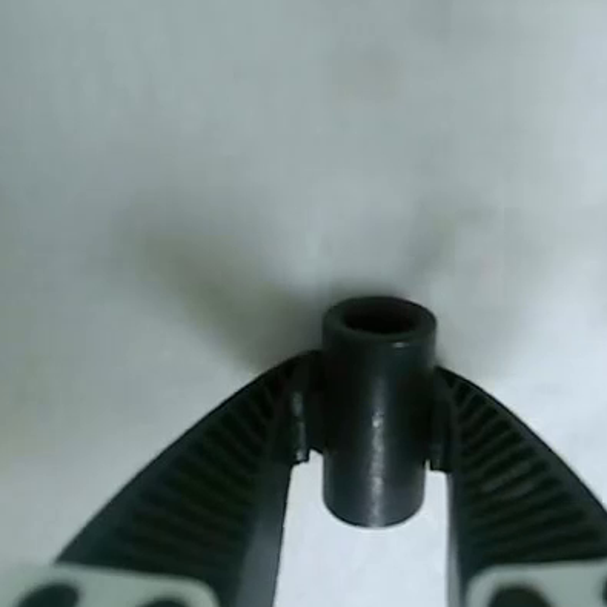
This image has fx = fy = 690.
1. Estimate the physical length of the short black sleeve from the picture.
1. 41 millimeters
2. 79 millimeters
1.
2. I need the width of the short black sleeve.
19 millimeters
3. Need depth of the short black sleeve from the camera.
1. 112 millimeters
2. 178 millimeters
1.
